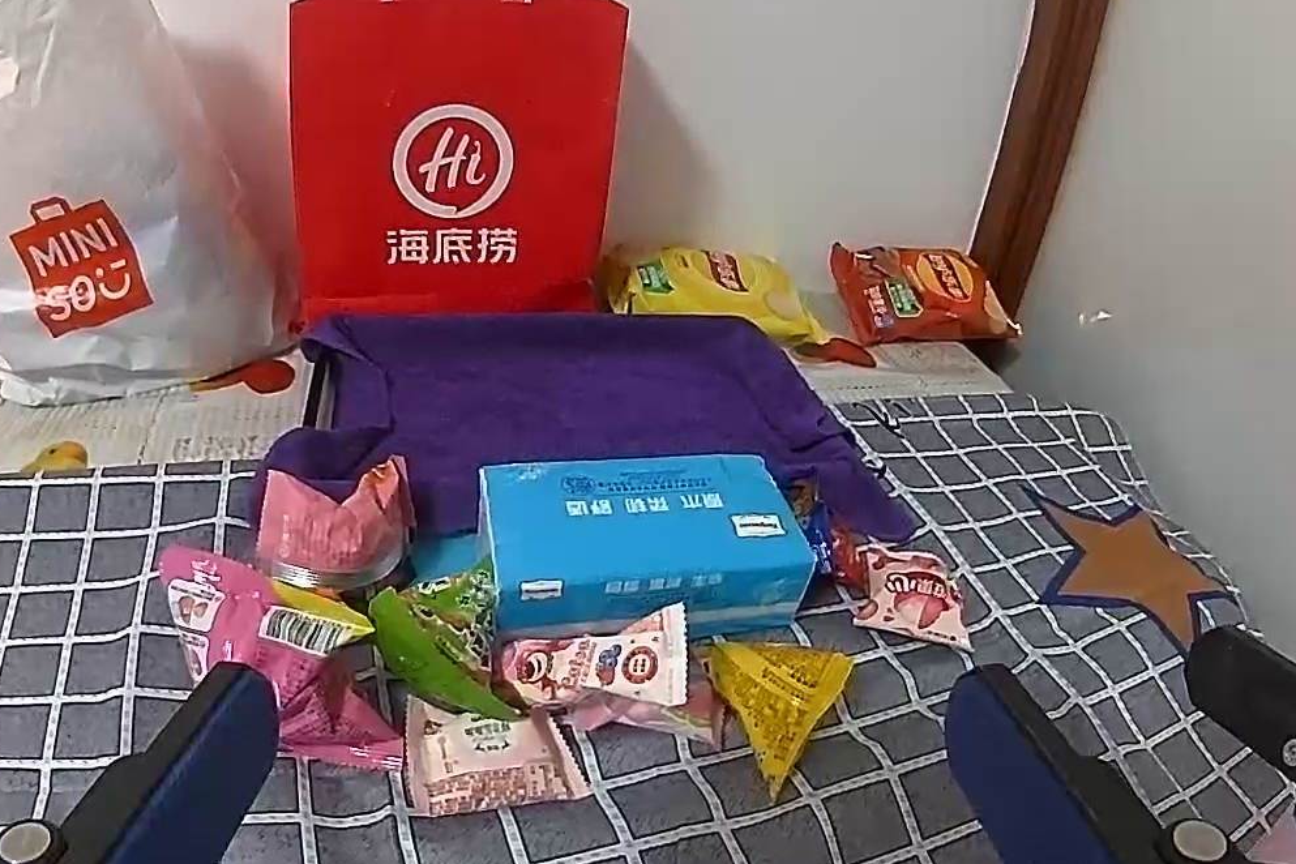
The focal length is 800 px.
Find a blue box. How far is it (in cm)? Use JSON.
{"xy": [595, 544], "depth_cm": 36.9}
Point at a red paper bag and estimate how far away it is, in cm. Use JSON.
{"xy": [449, 120], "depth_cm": 51.1}
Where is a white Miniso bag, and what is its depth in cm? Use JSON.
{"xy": [73, 191], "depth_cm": 41.4}
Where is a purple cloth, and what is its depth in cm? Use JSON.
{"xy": [457, 397], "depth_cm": 55.4}
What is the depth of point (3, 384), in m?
0.489
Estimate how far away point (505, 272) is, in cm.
58.7
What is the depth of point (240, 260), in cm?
52.8
